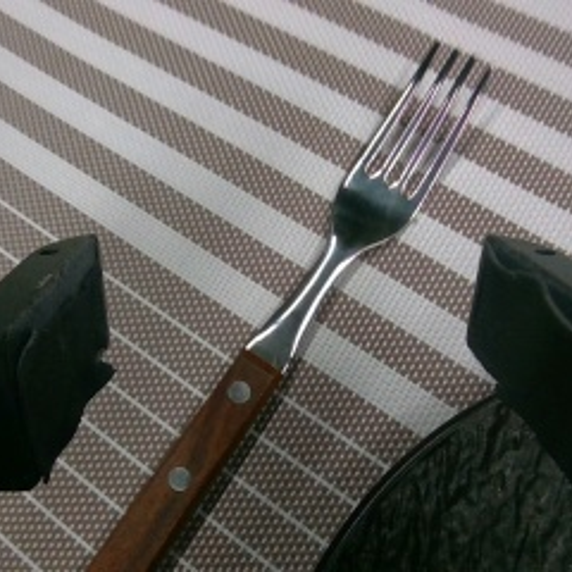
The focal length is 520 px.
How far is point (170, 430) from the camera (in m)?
0.148
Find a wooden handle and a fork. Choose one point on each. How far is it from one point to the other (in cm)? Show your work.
Wooden handle: at (165, 501), depth ~ 13.3 cm
Fork: at (392, 177), depth ~ 16.1 cm
Difference across the image ~ 11.1 cm
Depth difference = 16.1 - 13.3 = 2.8 cm
Distance = sqrt(difference across the image**2 + depth difference**2) = sqrt(11.1**2 + 2.8**2) = 11.4 cm
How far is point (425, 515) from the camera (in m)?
0.118
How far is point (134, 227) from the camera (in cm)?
16.7
